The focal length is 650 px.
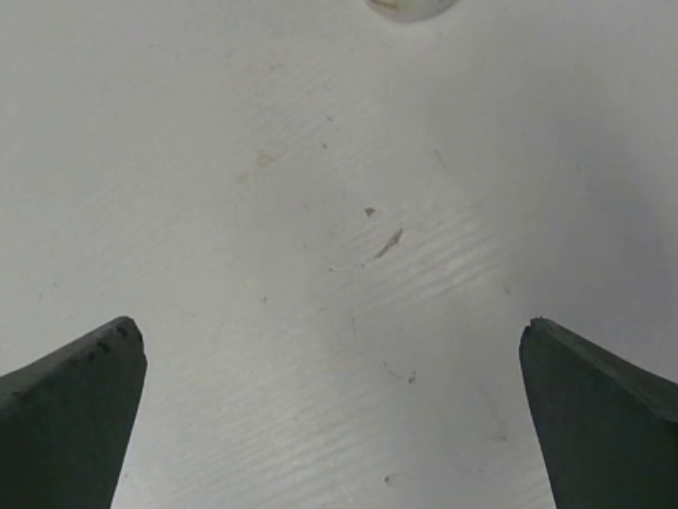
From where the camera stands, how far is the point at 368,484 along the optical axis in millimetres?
270

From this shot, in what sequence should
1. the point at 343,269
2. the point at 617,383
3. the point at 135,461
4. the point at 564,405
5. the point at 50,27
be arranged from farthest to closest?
the point at 50,27, the point at 135,461, the point at 343,269, the point at 564,405, the point at 617,383

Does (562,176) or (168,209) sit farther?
(168,209)

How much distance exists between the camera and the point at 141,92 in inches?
11.99

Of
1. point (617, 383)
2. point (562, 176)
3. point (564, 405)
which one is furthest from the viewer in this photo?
point (562, 176)

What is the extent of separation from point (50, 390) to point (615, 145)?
0.22 meters

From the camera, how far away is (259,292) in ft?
0.94

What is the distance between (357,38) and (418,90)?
0.118ft

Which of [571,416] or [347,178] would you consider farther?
[347,178]

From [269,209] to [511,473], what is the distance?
14.9cm

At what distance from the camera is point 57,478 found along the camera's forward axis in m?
0.10

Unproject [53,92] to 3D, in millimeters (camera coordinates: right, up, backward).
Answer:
(-141, 80, -317)

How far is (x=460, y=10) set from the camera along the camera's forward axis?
268 mm

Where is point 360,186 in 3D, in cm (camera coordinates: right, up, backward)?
(0.9, 2.9, -27.6)

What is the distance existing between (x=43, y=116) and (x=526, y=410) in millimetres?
263

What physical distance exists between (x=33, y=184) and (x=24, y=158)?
0.049ft

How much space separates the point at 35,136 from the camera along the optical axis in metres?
0.32

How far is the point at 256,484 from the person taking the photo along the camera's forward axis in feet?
0.93

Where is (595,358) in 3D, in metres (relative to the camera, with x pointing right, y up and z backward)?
(0.046, -0.019, -0.115)

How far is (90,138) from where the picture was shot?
1.019 feet

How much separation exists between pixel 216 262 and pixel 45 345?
0.10 metres

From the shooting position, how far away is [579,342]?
127mm

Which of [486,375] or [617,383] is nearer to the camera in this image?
[617,383]
